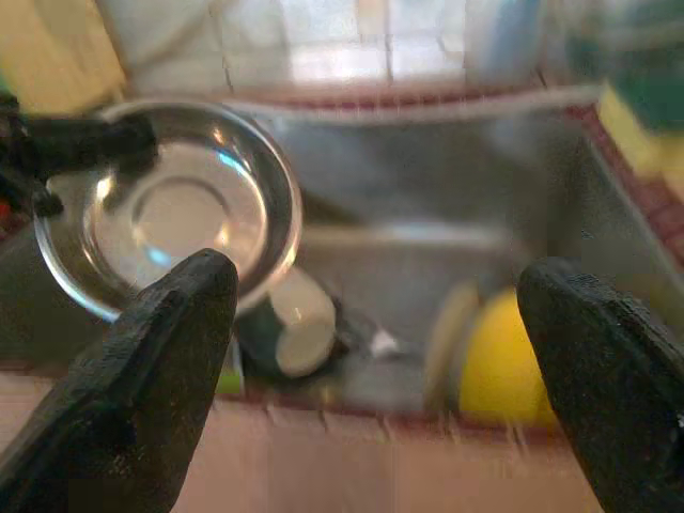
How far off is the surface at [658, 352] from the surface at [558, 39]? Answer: approx. 14.2 inches
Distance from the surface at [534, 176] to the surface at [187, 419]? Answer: approx. 14.5 inches
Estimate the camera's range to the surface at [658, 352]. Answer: approx. 2.5 inches
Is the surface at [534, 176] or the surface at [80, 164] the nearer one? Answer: the surface at [80, 164]
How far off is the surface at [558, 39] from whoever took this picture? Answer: approx. 13.6 inches
